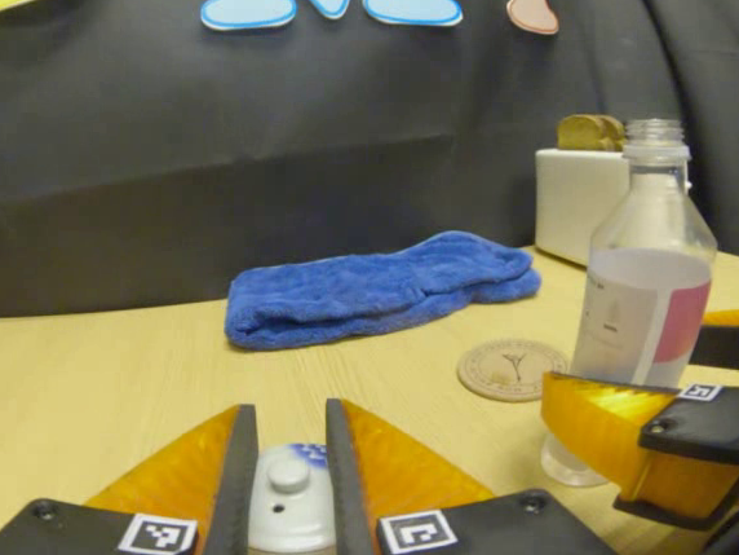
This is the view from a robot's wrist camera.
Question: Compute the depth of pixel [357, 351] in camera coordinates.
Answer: About 39cm

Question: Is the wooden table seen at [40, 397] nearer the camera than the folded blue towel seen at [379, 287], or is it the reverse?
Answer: The wooden table

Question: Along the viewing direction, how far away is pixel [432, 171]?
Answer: About 57cm

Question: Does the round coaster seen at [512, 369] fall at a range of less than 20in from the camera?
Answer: Yes

